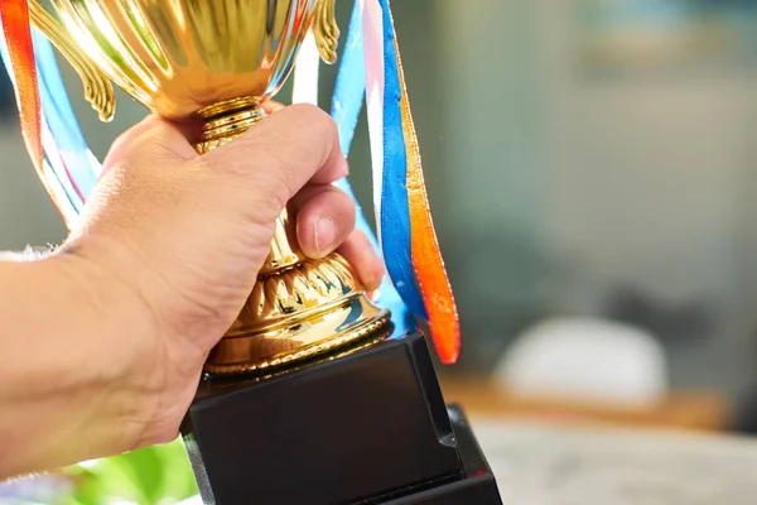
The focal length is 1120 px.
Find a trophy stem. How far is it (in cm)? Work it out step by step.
Position in the image: (288, 284)
Endpoints: (227, 102), (311, 357)
Size in the image = √((311 − 227)² + (357 − 102)²) = 268 px
Real size ≈ 8.8 cm
Depth = focal length × real size / size in the image = 1120 × 8.8 / 268 = 36.8 cm
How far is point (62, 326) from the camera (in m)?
0.311
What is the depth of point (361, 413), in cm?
36.0
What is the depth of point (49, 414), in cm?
31.7
